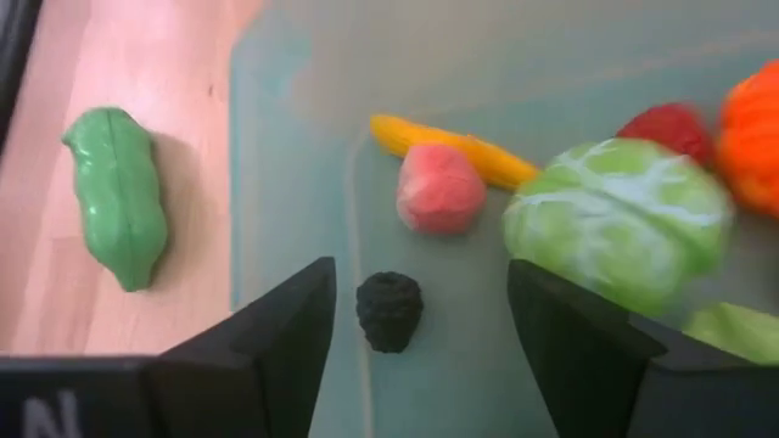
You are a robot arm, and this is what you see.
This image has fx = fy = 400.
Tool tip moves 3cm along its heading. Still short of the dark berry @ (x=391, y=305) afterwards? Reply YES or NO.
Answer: NO
